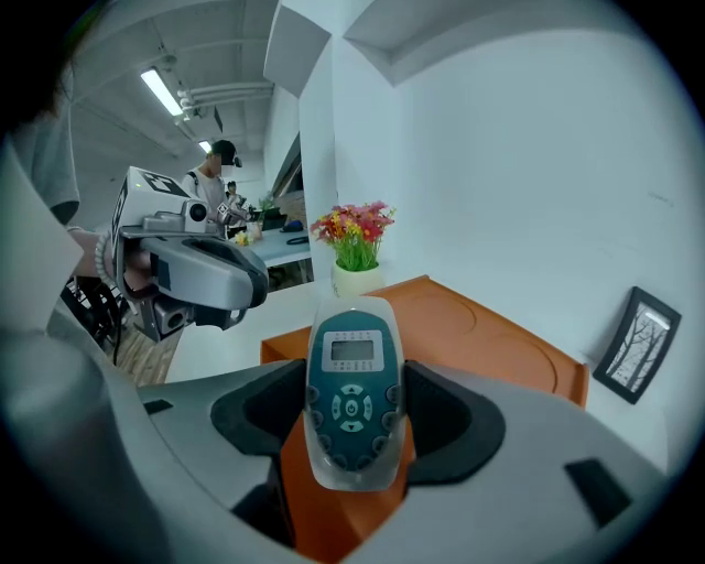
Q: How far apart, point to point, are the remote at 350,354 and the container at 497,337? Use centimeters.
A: It's about 16.5 centimeters.
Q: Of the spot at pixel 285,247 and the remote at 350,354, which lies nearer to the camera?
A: The remote at 350,354, I think.
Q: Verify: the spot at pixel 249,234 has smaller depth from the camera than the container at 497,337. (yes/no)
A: No.
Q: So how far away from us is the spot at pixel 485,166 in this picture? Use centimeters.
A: It's roughly 23.7 centimeters from the lens.
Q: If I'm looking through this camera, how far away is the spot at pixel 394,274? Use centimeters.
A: I'd say 46.6 centimeters.
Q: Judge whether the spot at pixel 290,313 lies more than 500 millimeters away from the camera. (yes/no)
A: No.
